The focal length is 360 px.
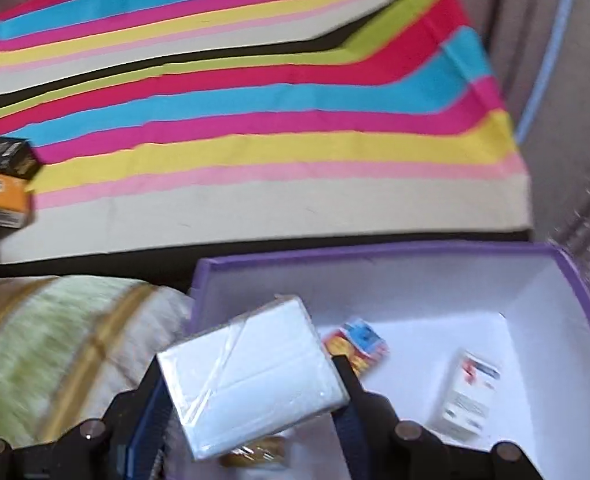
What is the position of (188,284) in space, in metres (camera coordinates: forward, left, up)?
(0.245, 0.076, -0.031)

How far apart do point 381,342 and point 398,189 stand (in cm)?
12.4

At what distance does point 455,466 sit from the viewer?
0.065m

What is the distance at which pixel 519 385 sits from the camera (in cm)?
28.1

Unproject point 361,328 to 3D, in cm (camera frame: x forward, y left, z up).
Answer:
(28.6, -5.6, -7.2)

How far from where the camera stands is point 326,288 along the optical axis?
0.858ft

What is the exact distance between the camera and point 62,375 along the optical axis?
129 millimetres

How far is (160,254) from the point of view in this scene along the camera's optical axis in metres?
0.236

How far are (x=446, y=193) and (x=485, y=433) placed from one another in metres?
0.215

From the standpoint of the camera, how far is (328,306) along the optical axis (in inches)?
11.16

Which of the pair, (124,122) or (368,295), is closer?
(368,295)

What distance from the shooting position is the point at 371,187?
11.10 inches

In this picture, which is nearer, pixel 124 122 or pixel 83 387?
pixel 83 387

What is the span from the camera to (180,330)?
0.677 feet

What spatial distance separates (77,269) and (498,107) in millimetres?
416

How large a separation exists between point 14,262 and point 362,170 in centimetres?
30.1

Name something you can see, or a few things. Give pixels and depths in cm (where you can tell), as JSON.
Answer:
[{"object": "white carton", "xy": [470, 394], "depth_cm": 24.0}, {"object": "white plastic-wrapped box", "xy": [253, 377], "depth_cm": 8.8}, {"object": "striped cloth", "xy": [218, 110], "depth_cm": 35.1}, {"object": "purple box", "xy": [589, 313]}]

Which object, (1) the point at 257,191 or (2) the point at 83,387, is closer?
(2) the point at 83,387
